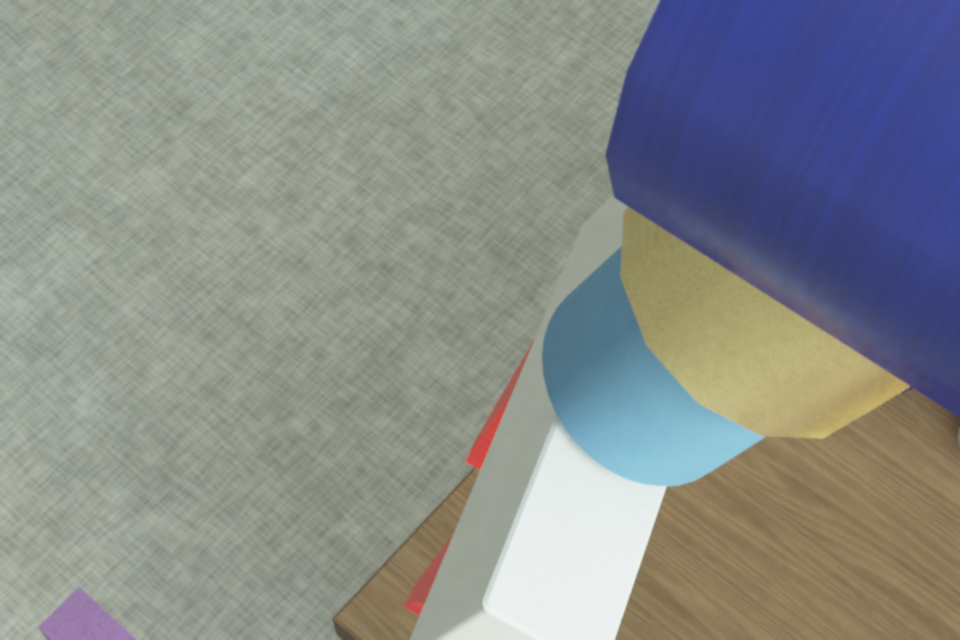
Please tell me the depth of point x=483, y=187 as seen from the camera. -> 6.4 feet
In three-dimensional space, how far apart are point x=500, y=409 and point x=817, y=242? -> 0.7 feet
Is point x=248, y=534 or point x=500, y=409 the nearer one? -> point x=500, y=409
